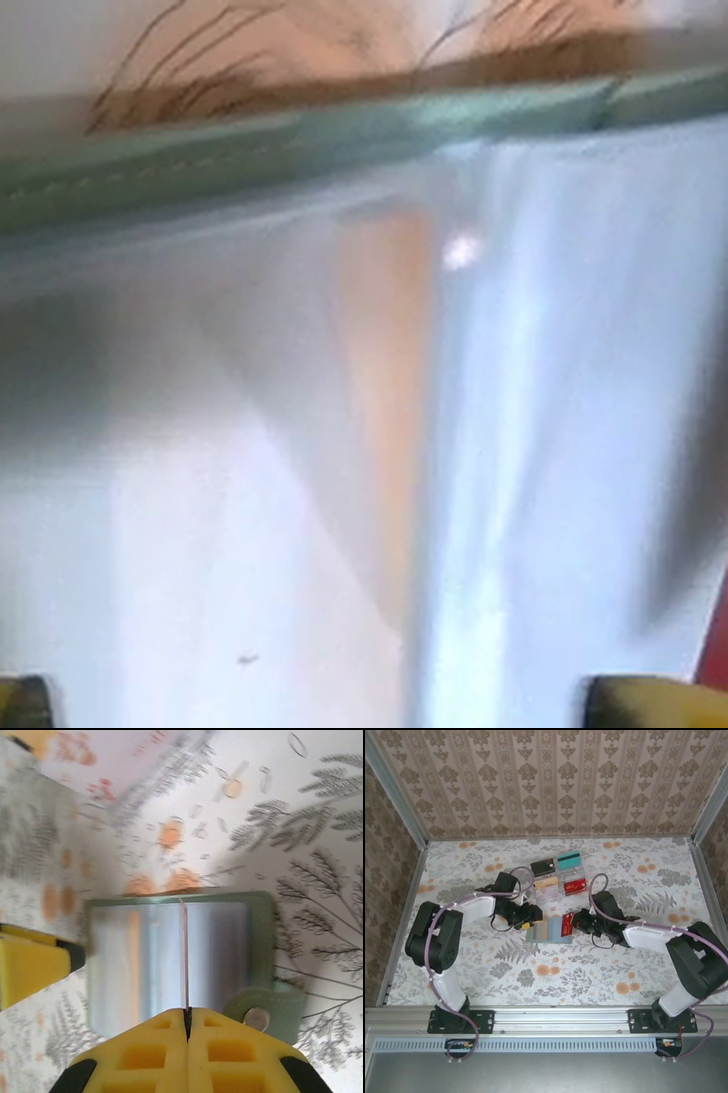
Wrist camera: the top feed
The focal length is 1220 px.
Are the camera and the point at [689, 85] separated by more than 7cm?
yes
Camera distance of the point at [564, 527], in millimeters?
about 159mm
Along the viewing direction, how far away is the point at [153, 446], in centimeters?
about 11.0cm
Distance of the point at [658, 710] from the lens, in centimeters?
about 8.4cm
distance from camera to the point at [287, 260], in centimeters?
about 11.2cm
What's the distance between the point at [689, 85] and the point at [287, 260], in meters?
about 0.071m
